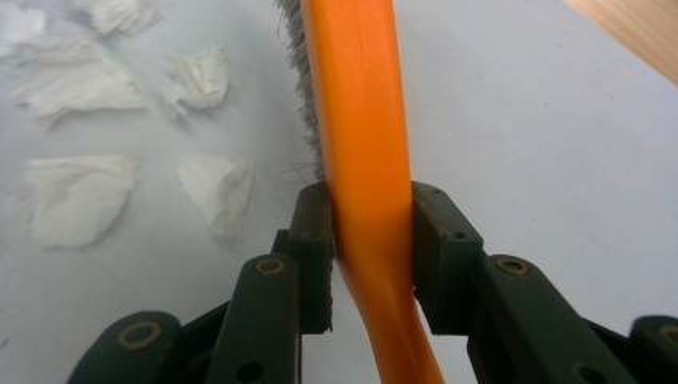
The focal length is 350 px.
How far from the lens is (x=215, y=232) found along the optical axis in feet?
0.56

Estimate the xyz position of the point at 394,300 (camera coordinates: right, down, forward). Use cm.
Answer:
(1.5, 2.9, 9.3)

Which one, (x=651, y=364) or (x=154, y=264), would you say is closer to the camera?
(x=651, y=364)

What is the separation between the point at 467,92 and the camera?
207 mm

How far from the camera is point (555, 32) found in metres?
0.22

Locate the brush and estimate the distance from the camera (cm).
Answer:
[360,120], 8.6 cm

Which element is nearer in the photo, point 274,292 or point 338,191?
point 274,292

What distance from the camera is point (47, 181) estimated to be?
0.16 metres

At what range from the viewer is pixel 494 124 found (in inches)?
8.11

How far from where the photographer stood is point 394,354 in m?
0.10

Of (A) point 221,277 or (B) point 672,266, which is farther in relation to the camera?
(B) point 672,266

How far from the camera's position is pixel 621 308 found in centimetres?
19.9

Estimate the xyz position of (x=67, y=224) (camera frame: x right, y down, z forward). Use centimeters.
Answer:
(-12.5, 1.5, 15.9)

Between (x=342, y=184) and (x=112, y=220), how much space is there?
132mm

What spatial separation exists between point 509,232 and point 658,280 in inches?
3.89

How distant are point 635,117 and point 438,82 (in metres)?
0.13

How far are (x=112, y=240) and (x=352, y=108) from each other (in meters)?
0.14

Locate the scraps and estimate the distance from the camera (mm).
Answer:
(75, 196), 161 mm

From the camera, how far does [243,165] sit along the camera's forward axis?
0.18 m
